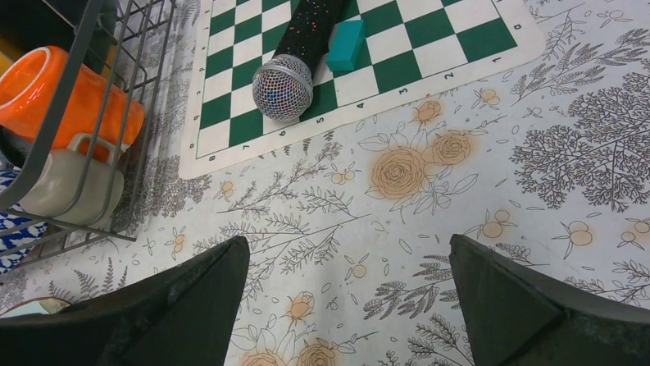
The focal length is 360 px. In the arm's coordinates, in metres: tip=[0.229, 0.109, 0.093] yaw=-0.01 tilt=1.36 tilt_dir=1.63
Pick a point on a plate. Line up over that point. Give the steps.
Plate: pixel (31, 233)
Where the gripper would land: (399, 291)
Offset right in the image ≈ -0.339 m
Offset up in the image ≈ 0.074 m
Image right, in the arm's axes = (cos(yaw), sin(yaw)) = (cos(-0.01), sin(-0.01)) = (1.000, -0.010)
Image up, in the arm's axes = (-sin(yaw), cos(yaw)) = (0.010, 1.000)
Move = offset right · image right + offset up · image up = -0.339 · (1.000, -0.010) + 0.074 · (0.010, 1.000) = (-0.338, 0.077) m
New position = tip + move = (0.229, 0.109) + (-0.338, 0.077) = (-0.109, 0.186) m
Distance to move = √((-0.338)² + 0.077²) = 0.347 m
Lined up to begin with (within 0.02 m)? 0.347 ≥ 0.02, so no
